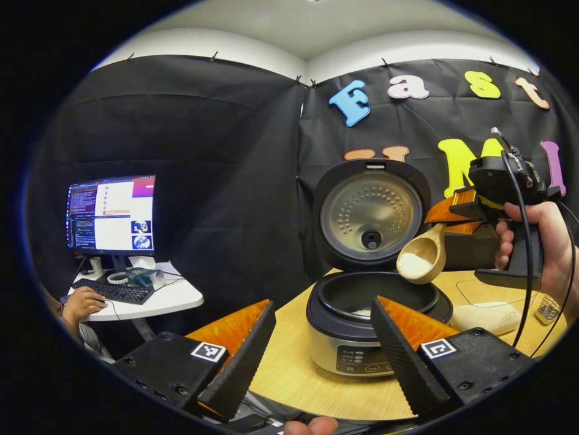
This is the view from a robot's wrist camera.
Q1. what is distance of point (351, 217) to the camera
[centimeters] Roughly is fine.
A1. 33 centimeters

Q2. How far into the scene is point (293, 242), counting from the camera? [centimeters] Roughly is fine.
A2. 99 centimeters

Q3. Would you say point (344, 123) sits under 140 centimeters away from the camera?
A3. Yep

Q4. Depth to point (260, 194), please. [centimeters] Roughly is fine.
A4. 92 centimeters

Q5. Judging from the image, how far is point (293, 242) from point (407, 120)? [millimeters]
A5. 876 millimeters

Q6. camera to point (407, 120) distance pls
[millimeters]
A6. 649 millimeters

